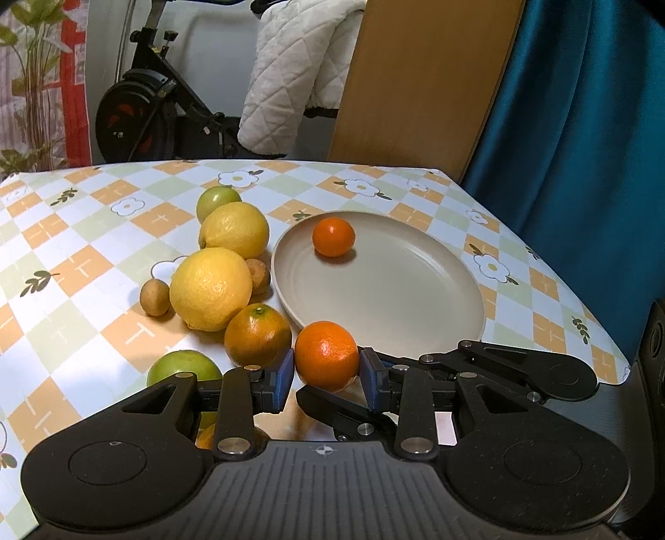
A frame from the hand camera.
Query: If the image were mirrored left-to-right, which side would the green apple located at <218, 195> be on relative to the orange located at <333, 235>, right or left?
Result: right
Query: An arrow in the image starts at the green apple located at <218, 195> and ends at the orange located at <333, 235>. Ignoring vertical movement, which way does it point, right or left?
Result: right
